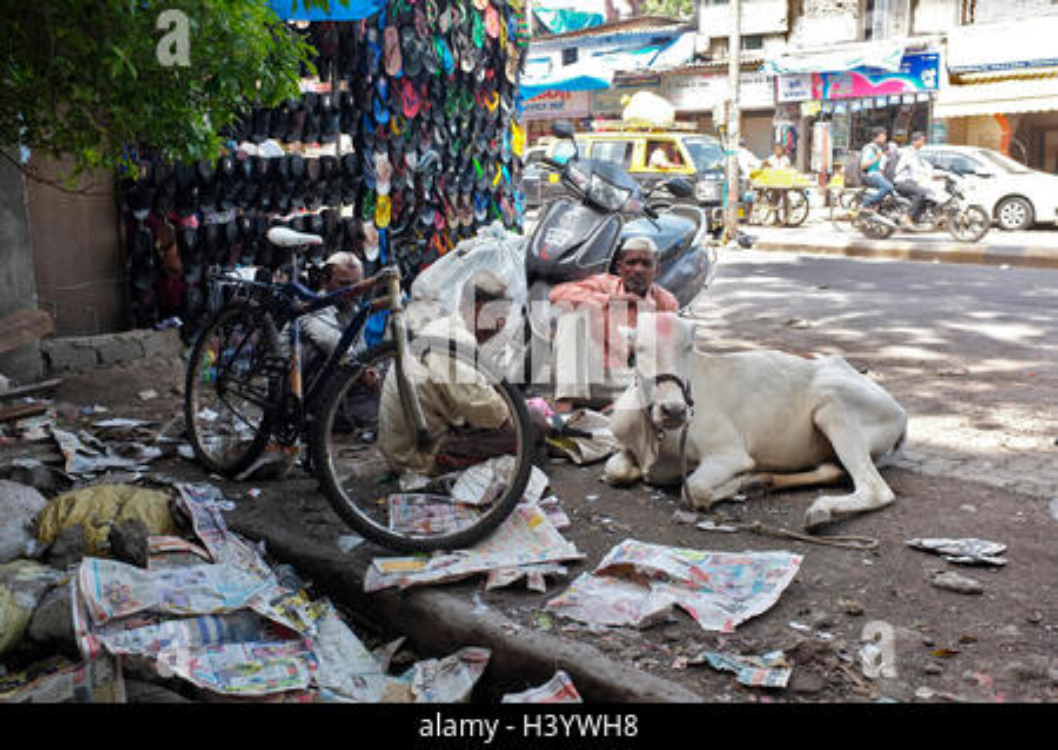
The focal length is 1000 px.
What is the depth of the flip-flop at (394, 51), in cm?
663.5
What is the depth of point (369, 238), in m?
6.824
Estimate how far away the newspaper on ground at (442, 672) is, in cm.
280.9
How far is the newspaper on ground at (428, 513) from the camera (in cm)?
352.3
